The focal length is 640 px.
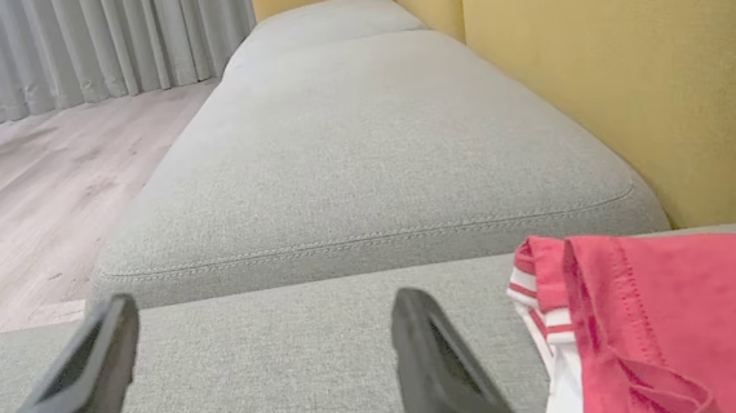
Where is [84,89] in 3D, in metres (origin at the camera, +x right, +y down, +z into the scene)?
(-1.670, -0.703, 3.612)

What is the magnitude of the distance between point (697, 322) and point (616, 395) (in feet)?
0.117

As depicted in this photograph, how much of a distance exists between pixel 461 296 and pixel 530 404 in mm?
112

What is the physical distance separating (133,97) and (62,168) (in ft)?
4.304

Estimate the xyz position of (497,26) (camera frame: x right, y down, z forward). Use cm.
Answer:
(22.8, -32.4, 123.7)

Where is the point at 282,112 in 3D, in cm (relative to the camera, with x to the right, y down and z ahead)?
(-12.1, -13.0, 89.3)

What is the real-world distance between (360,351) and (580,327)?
10.9 cm

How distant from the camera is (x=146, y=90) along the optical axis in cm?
363.5

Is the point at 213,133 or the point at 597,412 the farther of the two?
the point at 213,133

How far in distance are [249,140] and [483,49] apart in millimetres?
715

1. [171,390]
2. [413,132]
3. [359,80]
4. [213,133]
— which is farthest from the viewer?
[359,80]

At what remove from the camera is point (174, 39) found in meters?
3.553

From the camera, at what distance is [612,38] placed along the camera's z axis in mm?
739

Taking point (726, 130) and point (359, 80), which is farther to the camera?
point (359, 80)

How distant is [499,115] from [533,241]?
0.482m

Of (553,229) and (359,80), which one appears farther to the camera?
(359,80)

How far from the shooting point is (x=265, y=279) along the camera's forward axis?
1.863 ft

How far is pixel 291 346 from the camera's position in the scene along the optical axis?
0.342 meters

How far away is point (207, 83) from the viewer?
11.503 feet

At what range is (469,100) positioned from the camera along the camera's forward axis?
2.744 ft

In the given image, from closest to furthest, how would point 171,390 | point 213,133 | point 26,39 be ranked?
1. point 171,390
2. point 213,133
3. point 26,39

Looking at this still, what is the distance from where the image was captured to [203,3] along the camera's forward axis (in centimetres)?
350.3

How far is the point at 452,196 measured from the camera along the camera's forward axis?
596 mm
